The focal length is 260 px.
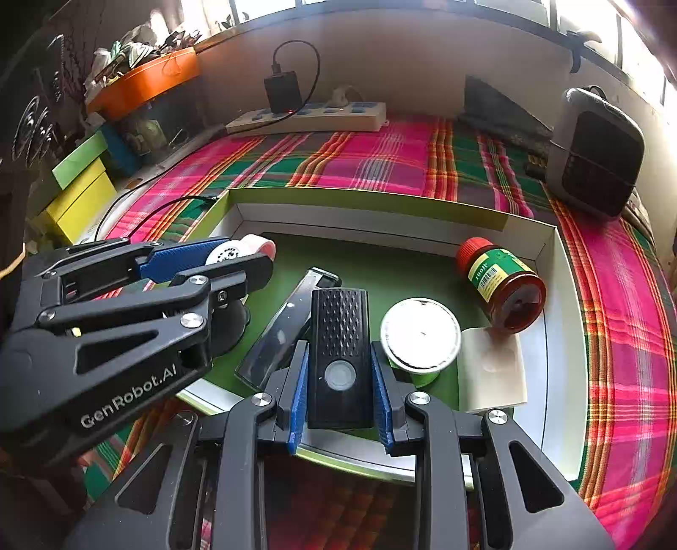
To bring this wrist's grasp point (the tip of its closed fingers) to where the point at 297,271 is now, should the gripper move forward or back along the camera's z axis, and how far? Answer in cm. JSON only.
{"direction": "forward", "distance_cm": 3.8}

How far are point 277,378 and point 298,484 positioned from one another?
5.9 centimetres

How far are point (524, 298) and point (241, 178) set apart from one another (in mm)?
283

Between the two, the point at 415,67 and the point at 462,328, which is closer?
the point at 462,328

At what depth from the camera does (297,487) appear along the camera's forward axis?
0.309 ft

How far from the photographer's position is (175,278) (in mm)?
88

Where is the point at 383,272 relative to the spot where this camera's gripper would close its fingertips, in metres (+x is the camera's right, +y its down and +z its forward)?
(0.027, -0.044, 0.030)

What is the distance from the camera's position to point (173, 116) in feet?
1.206

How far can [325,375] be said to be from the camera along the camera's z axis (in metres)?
0.103

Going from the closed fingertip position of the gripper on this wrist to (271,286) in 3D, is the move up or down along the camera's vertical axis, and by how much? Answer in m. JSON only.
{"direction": "up", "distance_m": 0.035}

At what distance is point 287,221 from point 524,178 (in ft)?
0.853

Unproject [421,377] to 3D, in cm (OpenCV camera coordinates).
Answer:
(3.4, 3.7, 9.6)

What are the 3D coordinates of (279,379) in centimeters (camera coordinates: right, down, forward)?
(-2.1, 3.5, 9.1)

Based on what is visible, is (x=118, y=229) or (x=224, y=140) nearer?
(x=118, y=229)

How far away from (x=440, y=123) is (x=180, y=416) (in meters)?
0.431

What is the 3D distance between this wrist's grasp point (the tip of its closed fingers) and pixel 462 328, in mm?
69

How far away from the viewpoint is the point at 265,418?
7.2cm

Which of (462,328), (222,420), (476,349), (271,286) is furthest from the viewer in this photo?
(271,286)

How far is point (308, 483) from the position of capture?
0.095 m

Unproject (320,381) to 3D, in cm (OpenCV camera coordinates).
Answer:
(-0.7, 4.0, 10.2)

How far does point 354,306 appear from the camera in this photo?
0.121 meters

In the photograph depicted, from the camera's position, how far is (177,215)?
0.782ft

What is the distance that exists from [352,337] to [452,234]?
9.6 cm

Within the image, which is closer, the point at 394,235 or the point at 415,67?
the point at 394,235

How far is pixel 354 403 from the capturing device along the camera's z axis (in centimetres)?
9.6

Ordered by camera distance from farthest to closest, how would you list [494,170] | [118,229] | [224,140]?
1. [224,140]
2. [118,229]
3. [494,170]

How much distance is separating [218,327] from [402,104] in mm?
416
